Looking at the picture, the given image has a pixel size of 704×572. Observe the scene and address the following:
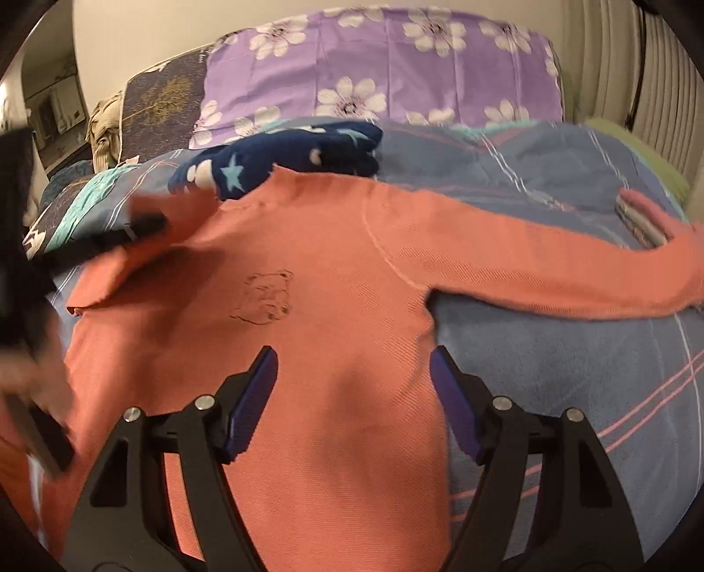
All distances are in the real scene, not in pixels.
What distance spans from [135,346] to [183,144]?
995 millimetres

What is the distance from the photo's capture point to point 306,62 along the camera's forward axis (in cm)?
73.3

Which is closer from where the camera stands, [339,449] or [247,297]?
[339,449]

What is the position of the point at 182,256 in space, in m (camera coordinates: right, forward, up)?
(-0.184, 0.250, 0.022)

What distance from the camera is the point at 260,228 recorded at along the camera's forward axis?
0.271 meters

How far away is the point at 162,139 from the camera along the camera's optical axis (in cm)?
82.1

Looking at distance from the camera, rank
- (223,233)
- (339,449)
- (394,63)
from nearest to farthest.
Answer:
(339,449), (223,233), (394,63)

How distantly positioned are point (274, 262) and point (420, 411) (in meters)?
0.169

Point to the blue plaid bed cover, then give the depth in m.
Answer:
(572,352), 0.145 m

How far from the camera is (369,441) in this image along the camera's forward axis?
0.128m

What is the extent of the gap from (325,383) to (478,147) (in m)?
0.660

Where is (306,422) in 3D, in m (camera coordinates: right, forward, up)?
(-0.026, 0.138, -0.083)

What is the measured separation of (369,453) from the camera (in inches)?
4.83

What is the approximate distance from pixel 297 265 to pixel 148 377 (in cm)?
15.9

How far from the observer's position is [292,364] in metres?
0.165

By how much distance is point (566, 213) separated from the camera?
0.852ft

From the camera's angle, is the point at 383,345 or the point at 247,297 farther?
the point at 247,297

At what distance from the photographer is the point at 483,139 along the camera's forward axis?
580mm
